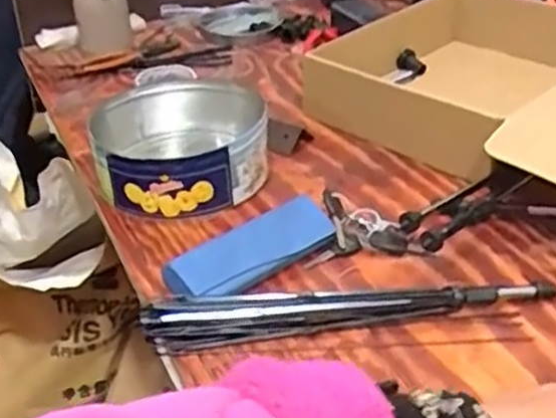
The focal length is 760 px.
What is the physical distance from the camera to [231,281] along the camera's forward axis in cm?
67.8

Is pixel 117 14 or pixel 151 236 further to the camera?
pixel 117 14

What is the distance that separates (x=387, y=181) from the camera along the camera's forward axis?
0.873 meters

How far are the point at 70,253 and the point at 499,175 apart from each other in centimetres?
71.8

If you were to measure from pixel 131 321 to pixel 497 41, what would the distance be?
723 mm

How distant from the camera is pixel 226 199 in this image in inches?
31.44

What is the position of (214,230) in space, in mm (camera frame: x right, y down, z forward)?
(-64, 22, 762)

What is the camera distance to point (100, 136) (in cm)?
94.0

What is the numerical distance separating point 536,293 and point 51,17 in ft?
3.190

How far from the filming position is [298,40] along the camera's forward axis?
4.101 feet

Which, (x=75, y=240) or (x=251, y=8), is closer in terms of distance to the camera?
(x=75, y=240)

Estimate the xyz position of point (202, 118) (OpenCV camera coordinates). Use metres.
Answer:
(-0.098, -0.117, 0.978)

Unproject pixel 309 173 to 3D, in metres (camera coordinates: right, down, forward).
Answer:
(0.036, -0.041, 0.884)

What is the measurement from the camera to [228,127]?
38.60 inches

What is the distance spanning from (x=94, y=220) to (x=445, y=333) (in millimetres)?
702

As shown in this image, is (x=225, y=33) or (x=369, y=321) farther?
(x=225, y=33)

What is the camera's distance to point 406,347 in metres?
0.626

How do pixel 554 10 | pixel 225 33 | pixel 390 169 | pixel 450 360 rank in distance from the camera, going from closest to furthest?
pixel 450 360
pixel 390 169
pixel 554 10
pixel 225 33

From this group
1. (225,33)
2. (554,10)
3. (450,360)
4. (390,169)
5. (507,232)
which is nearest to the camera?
(450,360)

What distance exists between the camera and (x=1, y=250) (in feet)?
3.716

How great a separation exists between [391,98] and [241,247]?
1.141ft

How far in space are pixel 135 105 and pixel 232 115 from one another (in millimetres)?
124

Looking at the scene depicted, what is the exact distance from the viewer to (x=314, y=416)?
34.0cm
